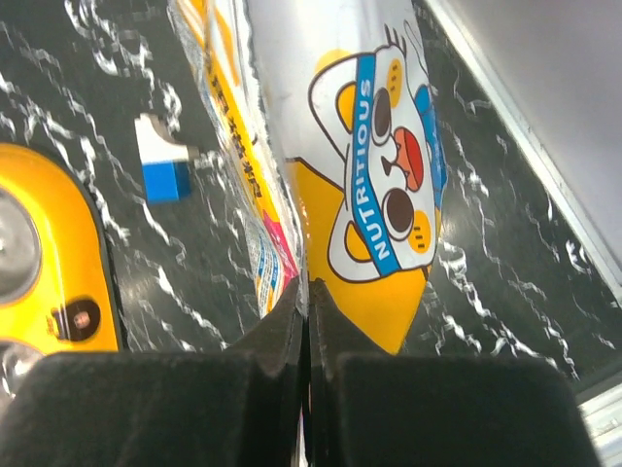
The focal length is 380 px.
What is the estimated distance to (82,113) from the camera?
393 mm

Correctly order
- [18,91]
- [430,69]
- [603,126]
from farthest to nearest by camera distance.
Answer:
1. [18,91]
2. [430,69]
3. [603,126]

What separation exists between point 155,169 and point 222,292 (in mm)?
148

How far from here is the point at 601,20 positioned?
230mm

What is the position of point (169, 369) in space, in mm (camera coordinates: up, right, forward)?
(-11, -12, 33)

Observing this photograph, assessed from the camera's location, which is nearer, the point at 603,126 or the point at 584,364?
the point at 603,126

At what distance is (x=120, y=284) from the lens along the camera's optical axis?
1.413 ft

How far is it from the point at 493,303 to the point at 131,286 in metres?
0.400

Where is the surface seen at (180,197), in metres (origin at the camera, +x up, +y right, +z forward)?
(0.039, -0.130, 0.378)

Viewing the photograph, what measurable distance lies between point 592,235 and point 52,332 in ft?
1.851

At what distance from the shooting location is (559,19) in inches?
10.12

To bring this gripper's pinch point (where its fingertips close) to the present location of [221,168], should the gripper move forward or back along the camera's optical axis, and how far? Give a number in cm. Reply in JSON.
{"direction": "forward", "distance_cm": 24.7}

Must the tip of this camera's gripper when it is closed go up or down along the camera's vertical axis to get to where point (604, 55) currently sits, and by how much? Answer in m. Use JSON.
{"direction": "up", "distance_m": 0.136}

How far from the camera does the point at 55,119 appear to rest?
0.396 m

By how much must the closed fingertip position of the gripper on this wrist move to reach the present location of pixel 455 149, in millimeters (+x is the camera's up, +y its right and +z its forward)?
(107, 144, 227)

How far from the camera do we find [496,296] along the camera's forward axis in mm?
405

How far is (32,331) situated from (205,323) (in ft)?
0.584

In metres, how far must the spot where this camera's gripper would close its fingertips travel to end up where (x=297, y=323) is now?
0.052

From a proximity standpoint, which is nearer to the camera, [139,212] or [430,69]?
[430,69]

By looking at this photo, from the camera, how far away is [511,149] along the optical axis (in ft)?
1.224

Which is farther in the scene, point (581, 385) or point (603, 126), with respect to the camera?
point (581, 385)

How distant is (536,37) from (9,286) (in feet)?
1.789

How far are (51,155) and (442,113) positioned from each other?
410 mm

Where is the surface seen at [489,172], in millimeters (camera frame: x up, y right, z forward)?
(65, 178, 379)

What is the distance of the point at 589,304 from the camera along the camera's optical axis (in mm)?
400

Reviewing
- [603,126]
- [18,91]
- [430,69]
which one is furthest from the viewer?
[18,91]

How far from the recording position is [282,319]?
100mm
